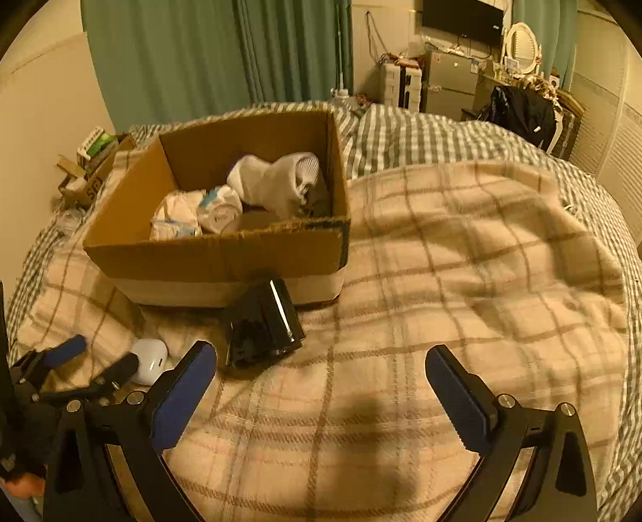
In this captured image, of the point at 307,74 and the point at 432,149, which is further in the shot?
the point at 307,74

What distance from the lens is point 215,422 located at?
12.9 cm

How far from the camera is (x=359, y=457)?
10.2cm

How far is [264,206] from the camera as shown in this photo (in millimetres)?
249

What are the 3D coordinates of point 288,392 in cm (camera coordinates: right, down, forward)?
(-2.1, 8.2, 14.6)

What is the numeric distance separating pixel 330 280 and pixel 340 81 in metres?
2.266

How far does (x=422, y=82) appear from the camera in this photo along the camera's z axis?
1447mm

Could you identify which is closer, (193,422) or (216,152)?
(193,422)

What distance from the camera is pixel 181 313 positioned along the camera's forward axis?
0.220 meters

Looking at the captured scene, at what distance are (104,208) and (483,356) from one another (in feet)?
1.059

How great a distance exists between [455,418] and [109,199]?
0.290m

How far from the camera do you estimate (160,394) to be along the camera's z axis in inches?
2.44

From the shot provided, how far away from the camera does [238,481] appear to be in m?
0.097

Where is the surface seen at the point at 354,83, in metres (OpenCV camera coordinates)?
(0.286, -1.528, 1.817)

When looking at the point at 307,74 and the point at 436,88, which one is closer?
the point at 436,88

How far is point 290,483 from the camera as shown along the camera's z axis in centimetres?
9.5

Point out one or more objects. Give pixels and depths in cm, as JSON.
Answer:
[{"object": "cardboard box", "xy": [221, 257], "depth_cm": 15.4}, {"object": "plaid blanket", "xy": [447, 282], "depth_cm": 20.4}]

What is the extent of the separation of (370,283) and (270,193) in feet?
0.404
